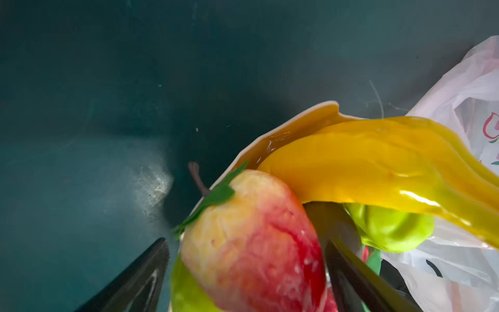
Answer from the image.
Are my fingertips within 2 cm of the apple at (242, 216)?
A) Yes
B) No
B

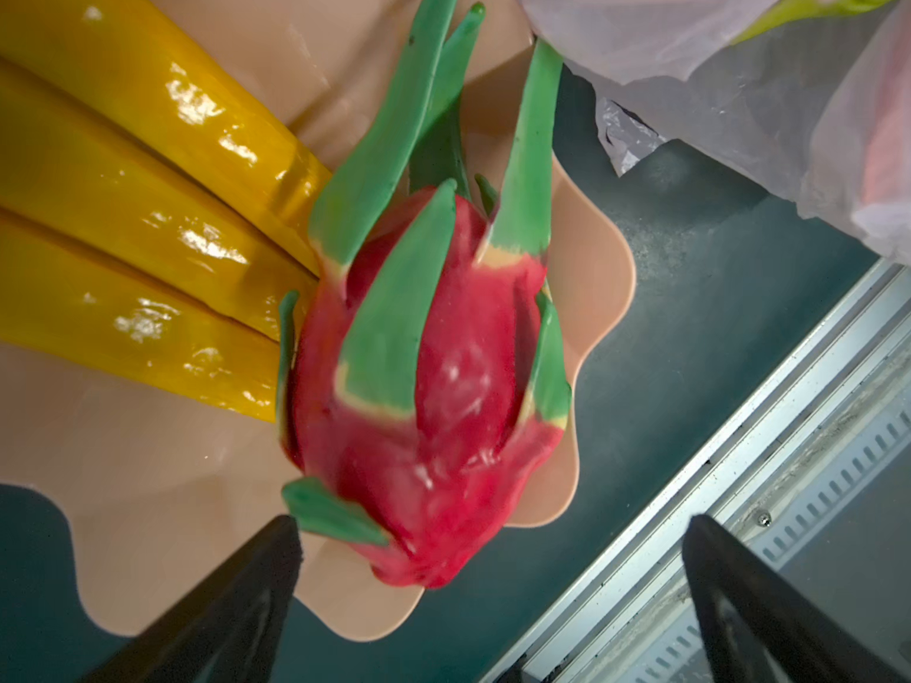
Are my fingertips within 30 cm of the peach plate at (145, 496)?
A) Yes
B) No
A

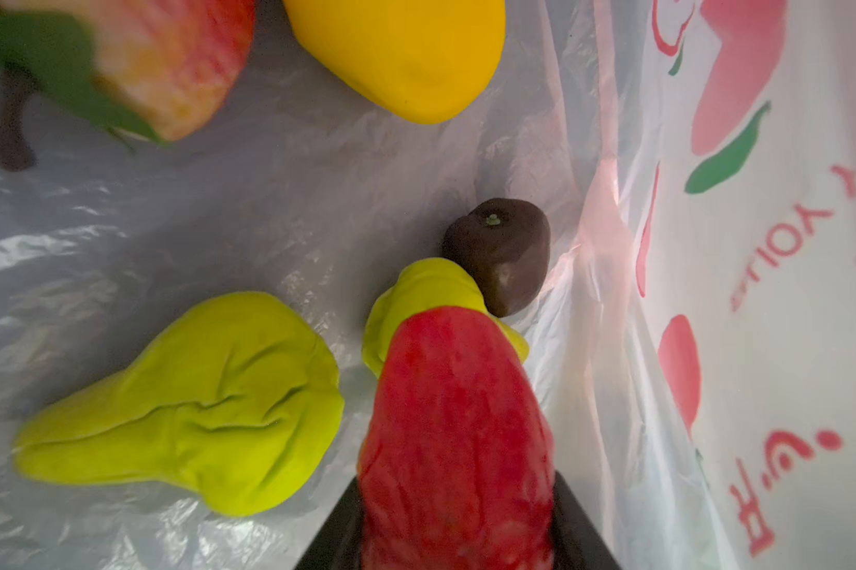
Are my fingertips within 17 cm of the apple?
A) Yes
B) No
A

